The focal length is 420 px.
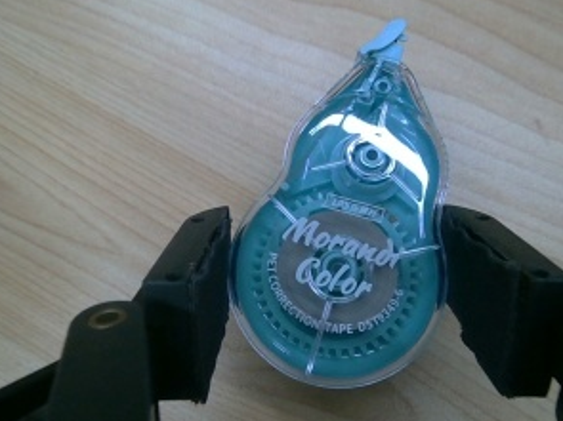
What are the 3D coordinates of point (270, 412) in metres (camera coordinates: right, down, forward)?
(-0.003, 0.058, 0.121)

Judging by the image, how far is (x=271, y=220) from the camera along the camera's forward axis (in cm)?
9.0

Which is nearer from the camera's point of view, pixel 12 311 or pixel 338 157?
pixel 338 157

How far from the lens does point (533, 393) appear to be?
72 millimetres

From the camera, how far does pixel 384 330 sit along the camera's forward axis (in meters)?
0.086

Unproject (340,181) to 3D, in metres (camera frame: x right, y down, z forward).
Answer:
(0.013, -0.006, 0.087)

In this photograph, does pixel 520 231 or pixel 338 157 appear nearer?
pixel 338 157

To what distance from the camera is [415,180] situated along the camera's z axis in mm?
85

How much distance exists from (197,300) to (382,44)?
0.069m

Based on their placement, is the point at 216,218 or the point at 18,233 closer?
the point at 216,218

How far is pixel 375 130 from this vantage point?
87 mm

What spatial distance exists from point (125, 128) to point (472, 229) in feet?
0.373

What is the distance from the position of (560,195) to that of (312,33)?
0.099 metres

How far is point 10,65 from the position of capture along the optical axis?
0.492 feet

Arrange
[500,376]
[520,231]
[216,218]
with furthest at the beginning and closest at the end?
1. [520,231]
2. [216,218]
3. [500,376]

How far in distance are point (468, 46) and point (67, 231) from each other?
0.149 meters

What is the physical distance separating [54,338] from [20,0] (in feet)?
0.403

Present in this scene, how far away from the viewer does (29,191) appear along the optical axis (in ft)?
0.456

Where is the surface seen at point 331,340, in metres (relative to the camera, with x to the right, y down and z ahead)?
(0.011, 0.027, 0.087)

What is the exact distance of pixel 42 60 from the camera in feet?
0.491

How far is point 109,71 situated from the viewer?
147 mm

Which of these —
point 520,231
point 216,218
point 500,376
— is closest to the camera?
point 500,376

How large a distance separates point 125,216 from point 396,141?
0.090 meters
